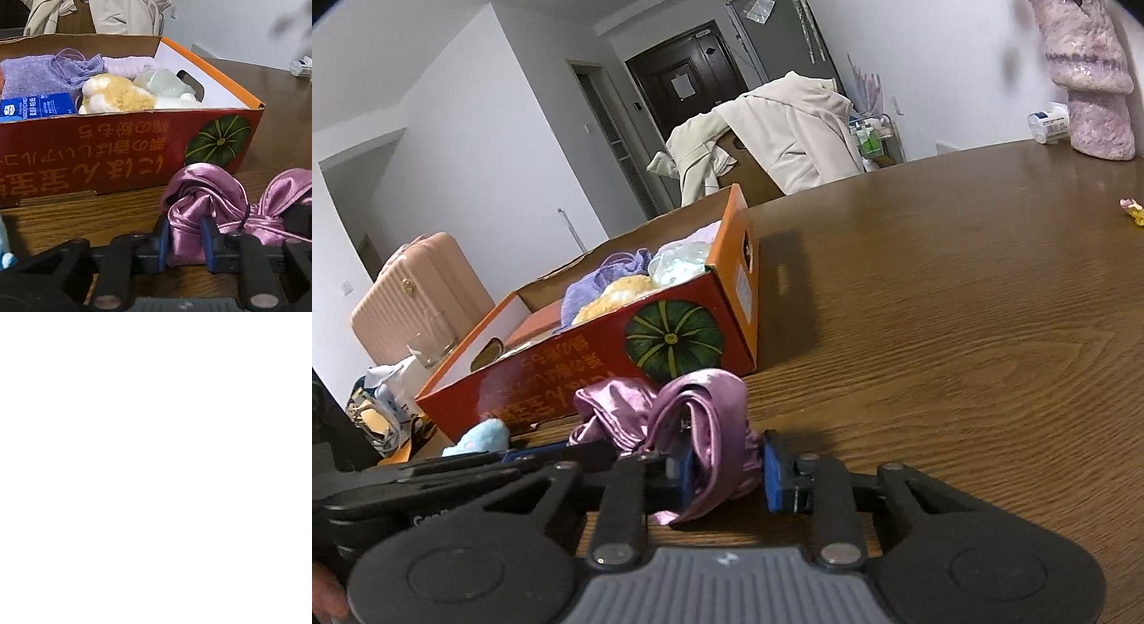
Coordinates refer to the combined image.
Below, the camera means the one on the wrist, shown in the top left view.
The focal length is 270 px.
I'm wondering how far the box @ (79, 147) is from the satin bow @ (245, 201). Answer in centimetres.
Estimated: 10.9 cm.
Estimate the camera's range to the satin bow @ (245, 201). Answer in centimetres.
It's about 16.3 cm away.
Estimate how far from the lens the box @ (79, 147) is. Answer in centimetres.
Estimated at 15.9 cm.
